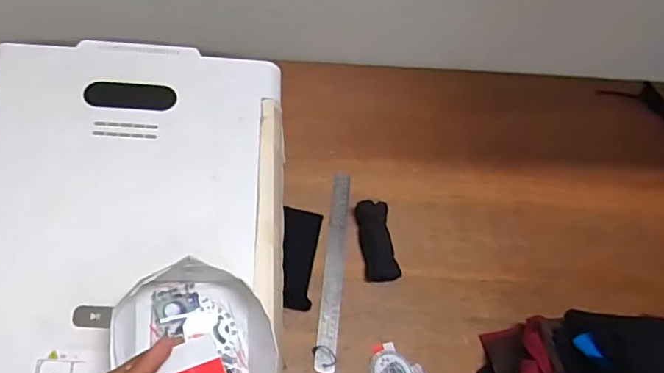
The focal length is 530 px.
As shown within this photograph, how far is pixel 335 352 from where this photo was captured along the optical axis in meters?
0.75

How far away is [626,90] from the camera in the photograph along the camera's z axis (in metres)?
1.12

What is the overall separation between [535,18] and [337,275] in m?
0.69

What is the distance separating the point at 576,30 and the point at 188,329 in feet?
3.19

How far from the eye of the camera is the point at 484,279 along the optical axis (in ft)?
2.81

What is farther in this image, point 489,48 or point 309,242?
point 489,48

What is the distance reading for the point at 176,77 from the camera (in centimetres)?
71.6

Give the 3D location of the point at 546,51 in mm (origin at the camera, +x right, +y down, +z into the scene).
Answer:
(418, -268, 1176)

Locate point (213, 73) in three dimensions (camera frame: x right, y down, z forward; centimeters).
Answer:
(-16.7, -15.7, 73.0)

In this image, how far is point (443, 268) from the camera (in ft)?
2.82

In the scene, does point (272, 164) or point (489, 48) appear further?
point (489, 48)

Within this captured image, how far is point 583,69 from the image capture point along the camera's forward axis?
1.19 meters

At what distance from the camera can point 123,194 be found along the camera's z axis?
625 millimetres

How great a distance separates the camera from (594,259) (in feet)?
3.04

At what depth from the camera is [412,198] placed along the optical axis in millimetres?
906

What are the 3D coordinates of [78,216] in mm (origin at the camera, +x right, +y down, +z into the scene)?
(-305, 36, 597)

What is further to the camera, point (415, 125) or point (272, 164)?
point (415, 125)

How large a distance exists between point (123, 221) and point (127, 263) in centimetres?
5.5

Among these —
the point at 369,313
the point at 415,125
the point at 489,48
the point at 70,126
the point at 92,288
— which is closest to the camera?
the point at 92,288

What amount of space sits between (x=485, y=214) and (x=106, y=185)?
0.60 metres

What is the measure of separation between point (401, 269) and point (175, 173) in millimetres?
381

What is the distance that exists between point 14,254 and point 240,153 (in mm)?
299

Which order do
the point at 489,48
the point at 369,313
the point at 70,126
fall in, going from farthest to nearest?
the point at 489,48, the point at 369,313, the point at 70,126
